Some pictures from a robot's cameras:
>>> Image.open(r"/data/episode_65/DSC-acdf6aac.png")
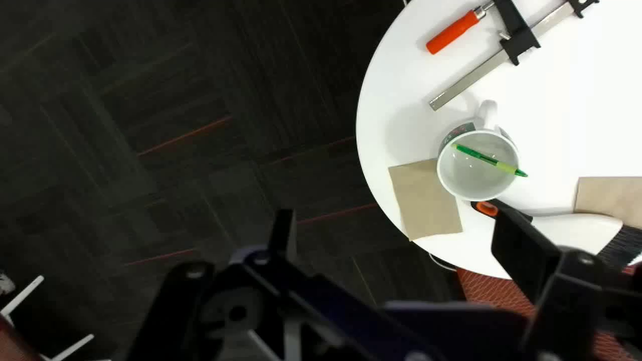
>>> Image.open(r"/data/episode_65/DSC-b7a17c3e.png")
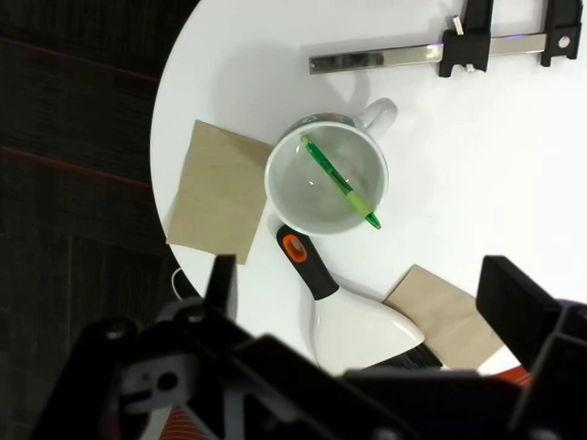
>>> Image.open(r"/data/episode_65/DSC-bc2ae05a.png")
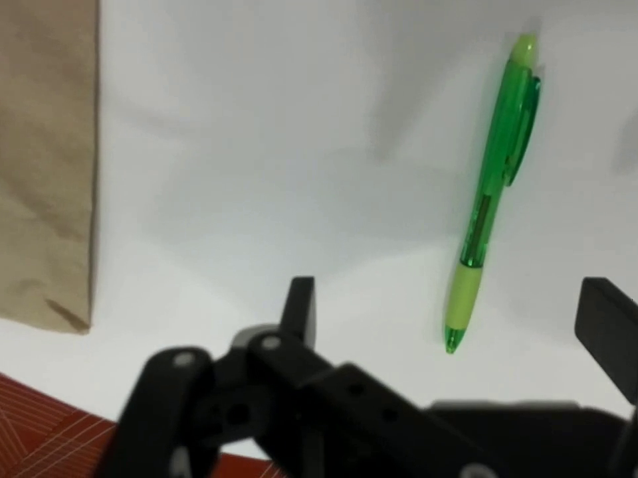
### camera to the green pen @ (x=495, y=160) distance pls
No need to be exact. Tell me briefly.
About 0.2m.

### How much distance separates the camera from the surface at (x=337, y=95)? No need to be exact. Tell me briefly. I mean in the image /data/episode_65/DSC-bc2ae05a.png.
Somewhere near 0.2m.

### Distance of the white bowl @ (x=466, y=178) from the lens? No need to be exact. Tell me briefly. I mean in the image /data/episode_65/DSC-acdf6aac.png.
That's 0.6m.

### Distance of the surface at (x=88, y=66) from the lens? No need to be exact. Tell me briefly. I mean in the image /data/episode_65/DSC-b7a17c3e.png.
The depth is 1.2m.

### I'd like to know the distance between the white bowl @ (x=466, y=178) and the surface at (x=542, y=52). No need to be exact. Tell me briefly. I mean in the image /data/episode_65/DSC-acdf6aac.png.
Looks like 0.2m.

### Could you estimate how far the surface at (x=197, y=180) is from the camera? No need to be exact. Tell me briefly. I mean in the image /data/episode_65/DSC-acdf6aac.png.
1.8m.

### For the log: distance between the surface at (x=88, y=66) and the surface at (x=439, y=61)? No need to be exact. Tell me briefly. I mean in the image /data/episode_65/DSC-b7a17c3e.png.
Looks like 1.0m.

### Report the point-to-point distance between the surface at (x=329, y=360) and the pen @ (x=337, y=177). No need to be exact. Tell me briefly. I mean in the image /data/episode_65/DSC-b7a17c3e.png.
My estimate is 0.3m.

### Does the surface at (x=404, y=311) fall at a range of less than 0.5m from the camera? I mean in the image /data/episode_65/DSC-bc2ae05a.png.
Yes

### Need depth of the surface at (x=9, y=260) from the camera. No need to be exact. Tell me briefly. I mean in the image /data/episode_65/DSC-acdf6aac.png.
About 2.5m from the camera.

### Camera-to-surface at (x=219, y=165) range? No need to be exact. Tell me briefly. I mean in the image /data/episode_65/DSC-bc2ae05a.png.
I'd estimate 0.2m.

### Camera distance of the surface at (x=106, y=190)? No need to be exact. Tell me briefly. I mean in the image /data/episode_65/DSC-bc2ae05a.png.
Somewhere near 0.2m.

